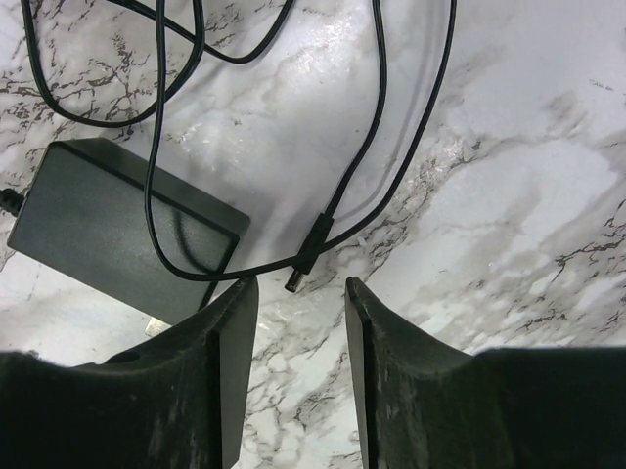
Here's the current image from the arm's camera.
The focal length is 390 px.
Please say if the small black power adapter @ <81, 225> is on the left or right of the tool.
left
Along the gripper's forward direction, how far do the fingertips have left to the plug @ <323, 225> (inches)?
approximately 1.1 inches
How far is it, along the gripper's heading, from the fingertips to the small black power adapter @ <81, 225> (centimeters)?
approximately 0.7 centimeters
